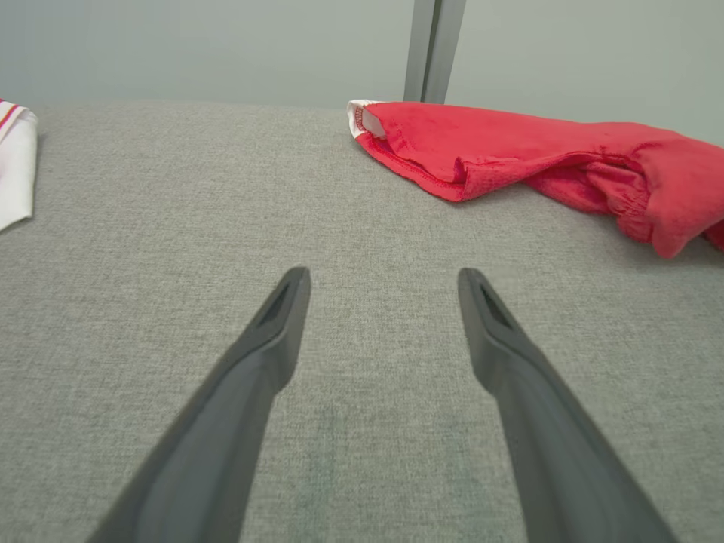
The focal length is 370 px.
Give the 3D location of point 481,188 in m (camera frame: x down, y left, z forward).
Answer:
(-0.054, -0.078, 0.234)

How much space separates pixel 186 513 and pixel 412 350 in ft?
0.401

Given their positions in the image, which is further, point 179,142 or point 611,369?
point 179,142

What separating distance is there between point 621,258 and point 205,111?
1.176ft

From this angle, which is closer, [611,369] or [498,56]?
[611,369]

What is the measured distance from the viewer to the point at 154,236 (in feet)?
0.680

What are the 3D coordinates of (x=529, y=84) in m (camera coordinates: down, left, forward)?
(-0.337, -0.301, 0.634)

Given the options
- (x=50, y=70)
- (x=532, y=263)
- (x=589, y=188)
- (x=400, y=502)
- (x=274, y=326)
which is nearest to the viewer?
(x=274, y=326)

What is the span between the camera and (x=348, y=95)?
2.078 ft

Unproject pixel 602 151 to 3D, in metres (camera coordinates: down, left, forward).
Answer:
(-0.081, -0.162, 0.236)

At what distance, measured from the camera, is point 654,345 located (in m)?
0.174

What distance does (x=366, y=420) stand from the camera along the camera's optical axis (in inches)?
5.76

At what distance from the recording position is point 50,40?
1.798 ft

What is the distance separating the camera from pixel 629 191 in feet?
0.703

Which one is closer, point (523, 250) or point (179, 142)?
point (523, 250)

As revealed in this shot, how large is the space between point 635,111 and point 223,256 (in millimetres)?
827

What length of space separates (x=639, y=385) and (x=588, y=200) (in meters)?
0.131

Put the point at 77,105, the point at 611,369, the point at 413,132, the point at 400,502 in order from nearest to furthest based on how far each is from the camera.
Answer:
the point at 400,502, the point at 611,369, the point at 413,132, the point at 77,105

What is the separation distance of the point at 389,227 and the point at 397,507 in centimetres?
14.4

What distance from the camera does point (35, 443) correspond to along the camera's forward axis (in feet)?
0.441

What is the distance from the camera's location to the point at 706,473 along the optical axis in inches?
5.43

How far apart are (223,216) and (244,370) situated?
0.169 meters

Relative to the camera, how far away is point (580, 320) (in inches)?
7.15
